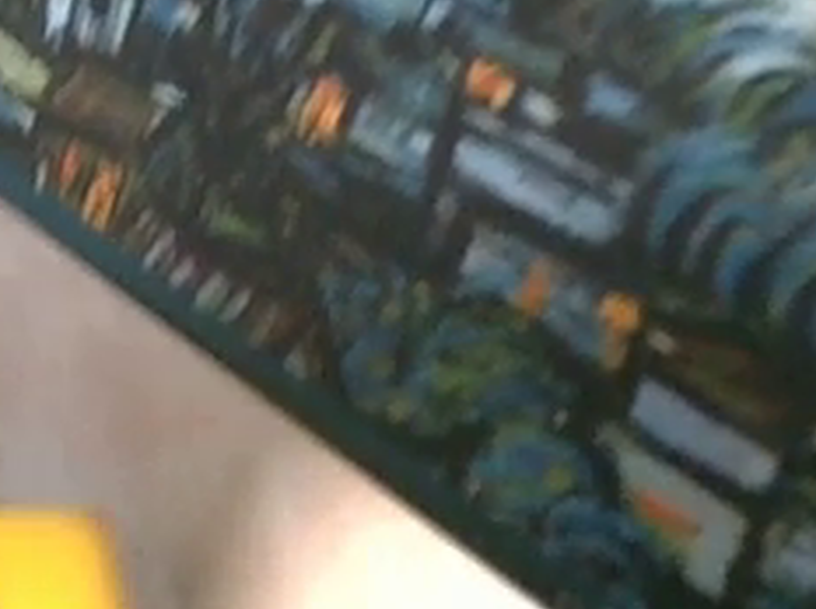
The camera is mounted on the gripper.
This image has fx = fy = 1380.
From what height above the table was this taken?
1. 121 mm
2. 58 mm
1
